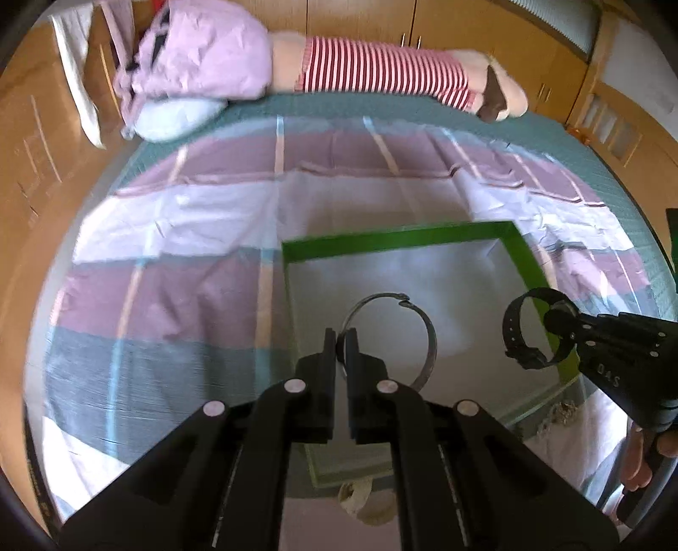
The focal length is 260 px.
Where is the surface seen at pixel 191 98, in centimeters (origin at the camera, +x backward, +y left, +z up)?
(-41.3, 32.4, 37.7)

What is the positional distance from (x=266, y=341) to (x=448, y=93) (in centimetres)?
82.8

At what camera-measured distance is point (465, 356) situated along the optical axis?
24.7cm

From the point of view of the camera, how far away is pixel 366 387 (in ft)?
0.257

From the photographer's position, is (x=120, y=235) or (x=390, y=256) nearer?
(x=390, y=256)

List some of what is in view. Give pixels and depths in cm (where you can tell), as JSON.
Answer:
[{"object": "green box", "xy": [394, 240], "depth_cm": 25.6}, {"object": "thin silver bangle", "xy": [426, 335]}]

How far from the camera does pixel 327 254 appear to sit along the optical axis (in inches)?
10.13

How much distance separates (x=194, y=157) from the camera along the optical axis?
41.7 centimetres

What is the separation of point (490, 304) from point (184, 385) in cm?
36.0

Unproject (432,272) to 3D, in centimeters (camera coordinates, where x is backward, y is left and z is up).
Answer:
(-30.2, -11.3, -0.3)

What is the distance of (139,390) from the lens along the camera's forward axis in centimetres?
20.2

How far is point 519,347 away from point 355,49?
817mm

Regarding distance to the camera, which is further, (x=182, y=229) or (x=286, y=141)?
(x=286, y=141)

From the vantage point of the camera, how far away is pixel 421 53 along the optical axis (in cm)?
58.4

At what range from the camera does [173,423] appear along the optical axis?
0.191 m

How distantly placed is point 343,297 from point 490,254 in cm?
21.1

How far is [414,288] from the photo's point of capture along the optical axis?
290 mm

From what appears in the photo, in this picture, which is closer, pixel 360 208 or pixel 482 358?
pixel 482 358
